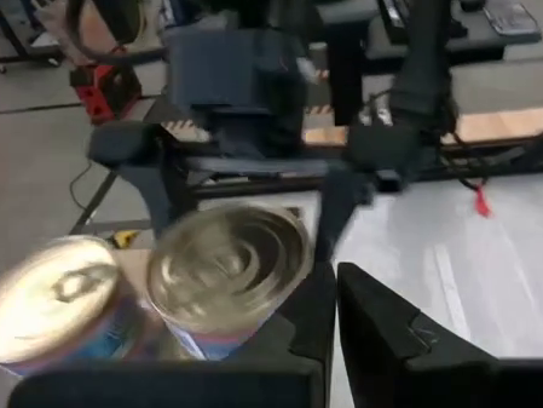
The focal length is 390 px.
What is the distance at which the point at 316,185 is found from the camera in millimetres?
606

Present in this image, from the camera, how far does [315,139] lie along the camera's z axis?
2.314ft

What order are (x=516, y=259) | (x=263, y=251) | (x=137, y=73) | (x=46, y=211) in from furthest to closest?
(x=137, y=73) → (x=46, y=211) → (x=516, y=259) → (x=263, y=251)

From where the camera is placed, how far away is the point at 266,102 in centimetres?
17.6

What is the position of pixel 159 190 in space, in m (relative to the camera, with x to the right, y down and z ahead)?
(-0.064, -0.008, 0.230)

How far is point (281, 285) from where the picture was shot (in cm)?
19.2

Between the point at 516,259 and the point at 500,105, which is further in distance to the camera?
the point at 500,105

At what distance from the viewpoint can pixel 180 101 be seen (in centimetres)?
18.1

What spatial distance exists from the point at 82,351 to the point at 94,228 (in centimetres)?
192.8

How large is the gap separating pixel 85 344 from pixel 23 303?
4.7 cm

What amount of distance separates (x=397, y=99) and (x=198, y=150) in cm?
35.5

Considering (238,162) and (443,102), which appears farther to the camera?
(443,102)

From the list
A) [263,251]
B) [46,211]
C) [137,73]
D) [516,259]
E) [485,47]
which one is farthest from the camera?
[137,73]

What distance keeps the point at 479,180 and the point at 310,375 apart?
1.996 feet

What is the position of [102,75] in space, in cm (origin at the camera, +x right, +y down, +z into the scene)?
(-110.2, -83.8, 264.6)

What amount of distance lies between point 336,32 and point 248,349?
0.83 metres

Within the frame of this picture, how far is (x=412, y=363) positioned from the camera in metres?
0.05

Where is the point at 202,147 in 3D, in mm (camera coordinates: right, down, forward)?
(-40, -34, 236)

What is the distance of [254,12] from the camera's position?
0.714 feet

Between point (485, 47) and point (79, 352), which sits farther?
point (485, 47)

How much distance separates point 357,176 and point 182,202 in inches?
4.28

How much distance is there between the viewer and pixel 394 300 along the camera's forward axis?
7.8 cm

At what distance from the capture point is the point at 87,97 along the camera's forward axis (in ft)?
8.62
